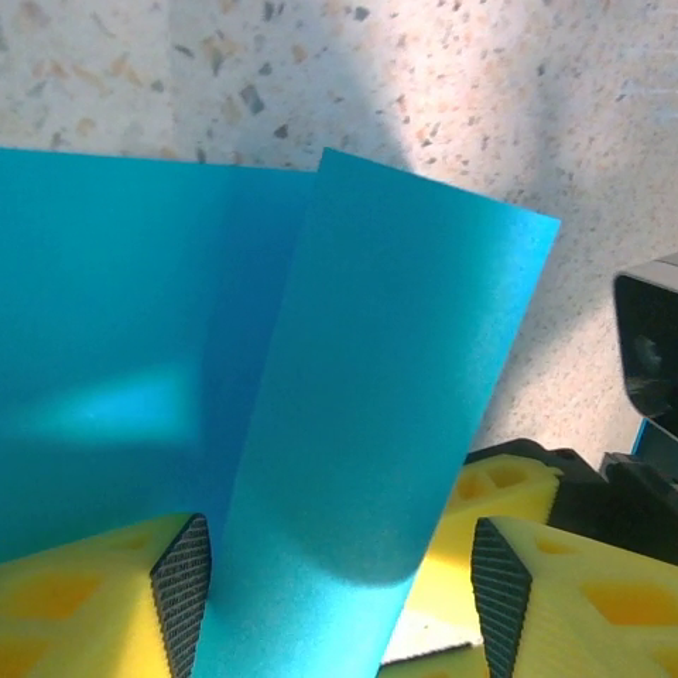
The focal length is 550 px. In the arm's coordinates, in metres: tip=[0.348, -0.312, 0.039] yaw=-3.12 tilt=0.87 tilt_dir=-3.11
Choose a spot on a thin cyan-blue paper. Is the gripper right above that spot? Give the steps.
Thin cyan-blue paper: pixel (413, 274)
Spot straight below the gripper: (236, 471)
Gap right in the picture ≈ 0.006 m
Gap up in the picture ≈ 0.048 m
Picture right, in the arm's axes = (cos(yaw), sin(yaw)) = (cos(-3.12), sin(-3.12)) = (-1.000, -0.022)
Picture up, in the arm's axes = (-sin(yaw), cos(yaw)) = (0.022, -1.000)
Move = gap right · picture right + gap up · picture up = 0.006 · (-1.000, -0.022) + 0.048 · (0.022, -1.000) = (-0.005, -0.048) m
Target = tip + move = (0.348, -0.312) + (-0.005, -0.048) = (0.343, -0.360) m
Distance to move = √((-0.005)² + (-0.048)²) = 0.048 m
Lined up (within 0.02 m)? 0.048 ≥ 0.02, so no
